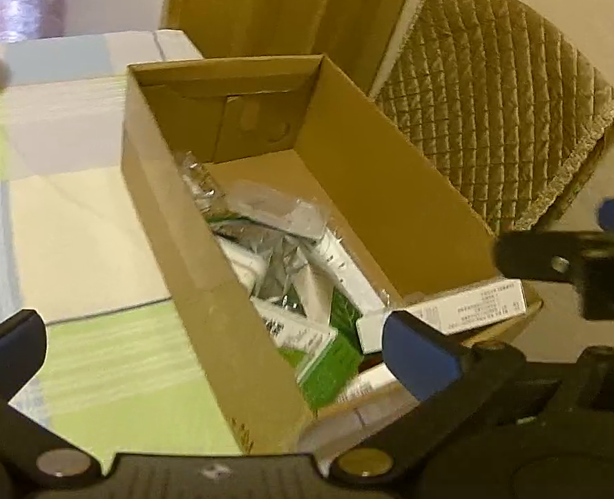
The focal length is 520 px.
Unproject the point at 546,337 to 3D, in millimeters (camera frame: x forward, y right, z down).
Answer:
(870, 445, 169)

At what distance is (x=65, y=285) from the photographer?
39.5 cm

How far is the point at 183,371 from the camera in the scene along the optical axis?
0.384 m

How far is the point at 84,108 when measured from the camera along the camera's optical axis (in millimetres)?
544

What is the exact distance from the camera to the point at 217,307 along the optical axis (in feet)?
1.075

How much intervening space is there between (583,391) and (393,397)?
0.221 m

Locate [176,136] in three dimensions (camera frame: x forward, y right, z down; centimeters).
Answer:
(49.0, -12.8, -11.2)

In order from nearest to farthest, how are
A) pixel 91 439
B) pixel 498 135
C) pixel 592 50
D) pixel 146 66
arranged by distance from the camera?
pixel 91 439, pixel 146 66, pixel 592 50, pixel 498 135

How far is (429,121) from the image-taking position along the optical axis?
88.9 centimetres

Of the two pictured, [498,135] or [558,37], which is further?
[498,135]

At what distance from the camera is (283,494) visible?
0.059 meters

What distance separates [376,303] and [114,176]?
28.5 cm

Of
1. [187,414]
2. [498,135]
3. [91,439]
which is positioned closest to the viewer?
[91,439]

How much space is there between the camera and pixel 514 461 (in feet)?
0.209

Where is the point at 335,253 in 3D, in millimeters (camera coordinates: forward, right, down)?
(472, 26, 4)

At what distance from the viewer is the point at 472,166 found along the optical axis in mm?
835

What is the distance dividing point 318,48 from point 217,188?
548mm

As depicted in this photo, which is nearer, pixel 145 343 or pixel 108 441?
pixel 108 441

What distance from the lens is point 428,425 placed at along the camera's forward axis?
0.248 feet

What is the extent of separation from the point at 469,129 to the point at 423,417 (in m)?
0.824

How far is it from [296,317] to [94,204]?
248 millimetres

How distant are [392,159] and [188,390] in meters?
0.269
